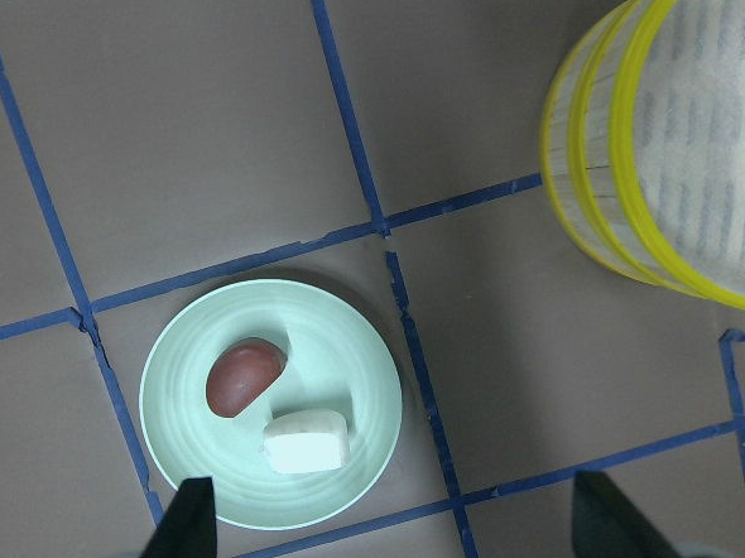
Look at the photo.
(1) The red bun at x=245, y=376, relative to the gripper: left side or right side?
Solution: left
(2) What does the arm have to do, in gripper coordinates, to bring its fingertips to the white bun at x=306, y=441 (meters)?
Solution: left 0.041 m, down 0.089 m, forward 0.262 m
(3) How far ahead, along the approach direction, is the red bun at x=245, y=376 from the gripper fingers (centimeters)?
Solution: about 26.2 cm
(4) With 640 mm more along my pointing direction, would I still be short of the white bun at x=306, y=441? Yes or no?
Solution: no
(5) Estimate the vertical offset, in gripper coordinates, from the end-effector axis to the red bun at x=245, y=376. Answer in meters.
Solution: down 0.040 m
